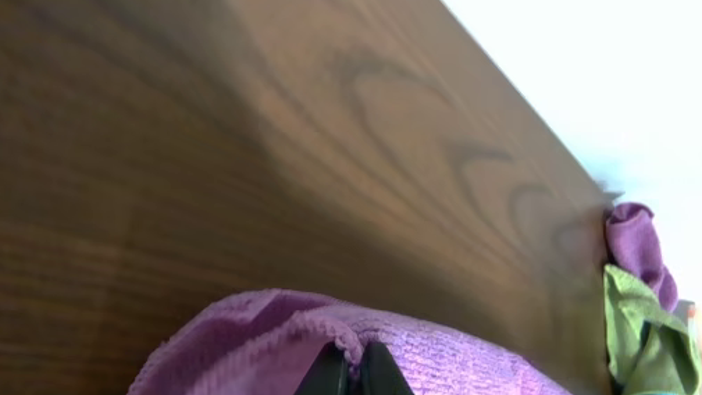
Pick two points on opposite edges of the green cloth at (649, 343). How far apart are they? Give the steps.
True span ≈ 13.1 cm
Endpoints: (636, 277), (660, 392)
Span in the image = sqrt((660 - 636)^2 + (392 - 277)^2) = 117 px
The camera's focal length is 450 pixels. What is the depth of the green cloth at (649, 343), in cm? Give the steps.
Distance = focal length * true span / span in the image = 450 * 13.1 / 117 = 50.4 cm
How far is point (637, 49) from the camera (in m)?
0.357
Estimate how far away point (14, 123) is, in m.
0.127
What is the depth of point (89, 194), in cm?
14.1
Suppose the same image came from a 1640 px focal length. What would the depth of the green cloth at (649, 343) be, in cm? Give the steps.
Distance = focal length * true span / span in the image = 1640 * 13.1 / 117 = 183.6 cm
